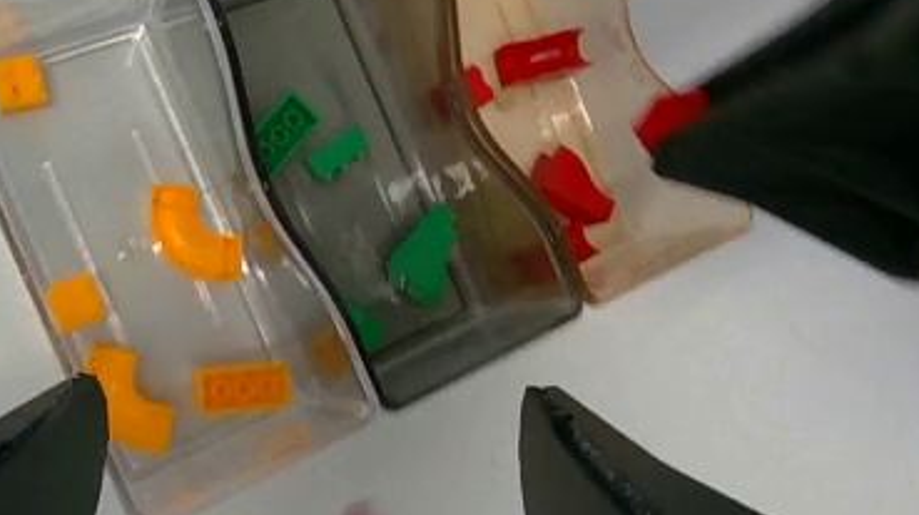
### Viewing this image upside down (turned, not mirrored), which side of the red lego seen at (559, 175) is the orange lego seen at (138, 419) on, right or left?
right

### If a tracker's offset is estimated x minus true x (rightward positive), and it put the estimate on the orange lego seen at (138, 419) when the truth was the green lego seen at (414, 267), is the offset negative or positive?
negative

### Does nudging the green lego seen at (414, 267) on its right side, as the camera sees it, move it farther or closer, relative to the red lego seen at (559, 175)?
farther

